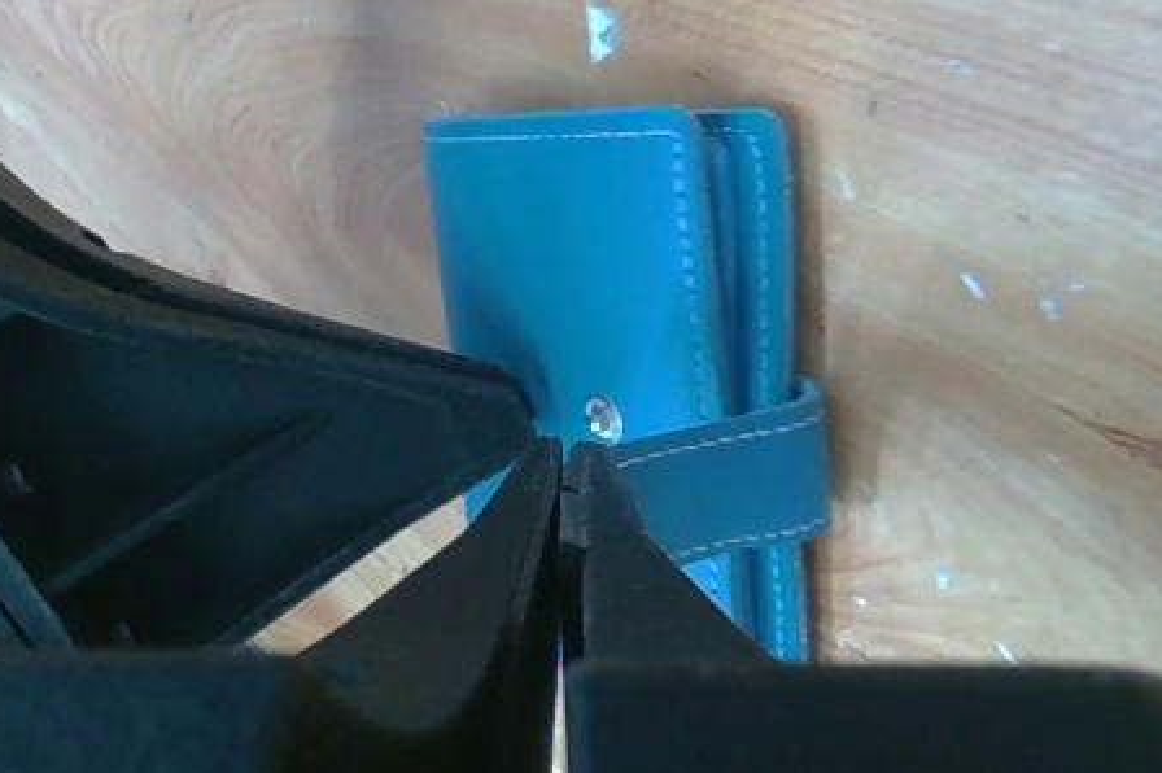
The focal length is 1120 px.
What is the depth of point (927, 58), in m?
0.150
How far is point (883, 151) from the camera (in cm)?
15.8
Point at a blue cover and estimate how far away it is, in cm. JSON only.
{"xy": [616, 214], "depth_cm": 18.3}
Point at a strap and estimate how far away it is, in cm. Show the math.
Position in the image: (730, 478)
Opposite edges: (716, 422), (763, 546)
Apparent size = √((763 − 716)² + (546 − 422)²) = 133 px
Actual size ≈ 2.1 cm
Distance = focal length × actual size ÷ apparent size = 1120 × 2.1 ÷ 133 = 17.7 cm
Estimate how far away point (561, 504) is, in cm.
11.8
